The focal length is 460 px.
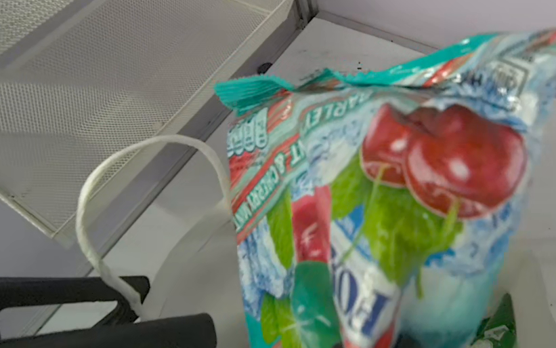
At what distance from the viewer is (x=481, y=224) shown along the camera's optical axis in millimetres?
82

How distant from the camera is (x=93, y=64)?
1.685 feet

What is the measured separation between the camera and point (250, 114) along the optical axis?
14.4 cm

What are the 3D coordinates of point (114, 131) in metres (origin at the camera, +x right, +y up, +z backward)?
(-0.173, 0.049, -0.548)

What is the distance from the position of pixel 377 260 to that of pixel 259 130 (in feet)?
0.21

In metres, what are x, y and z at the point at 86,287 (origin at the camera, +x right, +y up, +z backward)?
(-0.084, -0.046, -0.241)

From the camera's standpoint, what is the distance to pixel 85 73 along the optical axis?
512 mm

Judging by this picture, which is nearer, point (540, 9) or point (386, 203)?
point (386, 203)

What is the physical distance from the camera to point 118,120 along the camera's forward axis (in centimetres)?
55.0

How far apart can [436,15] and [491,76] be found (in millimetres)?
597

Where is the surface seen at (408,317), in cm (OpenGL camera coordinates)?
(2.5, -2.5, -8.8)

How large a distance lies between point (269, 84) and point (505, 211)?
8.3 cm

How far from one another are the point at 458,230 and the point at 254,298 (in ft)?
0.22

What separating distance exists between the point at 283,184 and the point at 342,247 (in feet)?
0.11

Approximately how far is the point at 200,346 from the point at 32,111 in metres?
0.37

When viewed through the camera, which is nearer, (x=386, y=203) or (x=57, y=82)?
(x=386, y=203)

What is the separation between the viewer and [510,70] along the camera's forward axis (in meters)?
0.09

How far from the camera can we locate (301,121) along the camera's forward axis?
11.8cm

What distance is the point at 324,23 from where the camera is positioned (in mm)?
733

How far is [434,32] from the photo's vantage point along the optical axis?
0.64m
